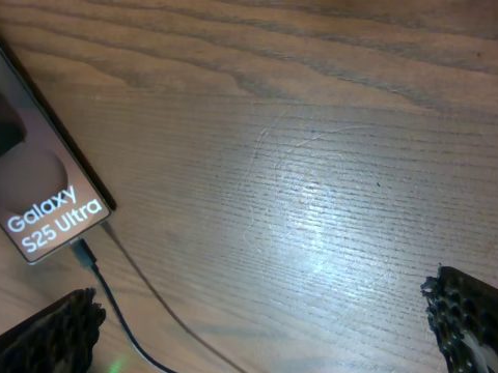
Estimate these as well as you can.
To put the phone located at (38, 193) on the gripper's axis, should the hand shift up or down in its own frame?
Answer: down
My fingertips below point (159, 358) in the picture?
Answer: nope
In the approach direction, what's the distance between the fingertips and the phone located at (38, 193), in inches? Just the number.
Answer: 6.7
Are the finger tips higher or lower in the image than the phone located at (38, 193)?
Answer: lower
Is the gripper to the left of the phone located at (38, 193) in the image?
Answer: nope
